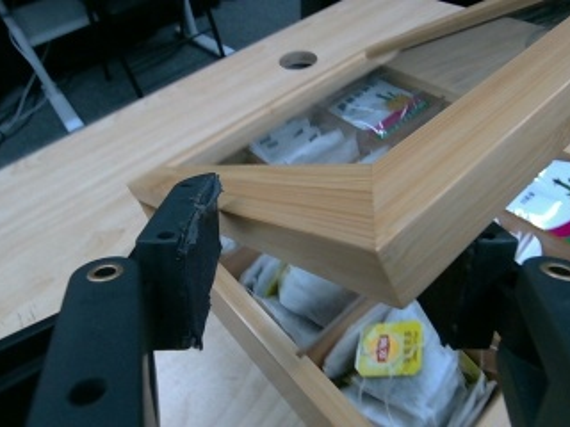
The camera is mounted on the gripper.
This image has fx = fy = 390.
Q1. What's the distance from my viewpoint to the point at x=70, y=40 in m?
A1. 1.872

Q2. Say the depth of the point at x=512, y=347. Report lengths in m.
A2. 0.074

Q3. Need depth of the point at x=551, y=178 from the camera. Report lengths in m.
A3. 0.236

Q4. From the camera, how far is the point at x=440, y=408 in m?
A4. 0.165

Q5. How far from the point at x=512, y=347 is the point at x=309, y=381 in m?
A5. 0.109

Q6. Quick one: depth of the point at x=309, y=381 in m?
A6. 0.167

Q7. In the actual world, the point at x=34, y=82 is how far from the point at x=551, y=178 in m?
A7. 2.159

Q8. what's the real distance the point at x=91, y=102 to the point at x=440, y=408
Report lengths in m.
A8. 1.976

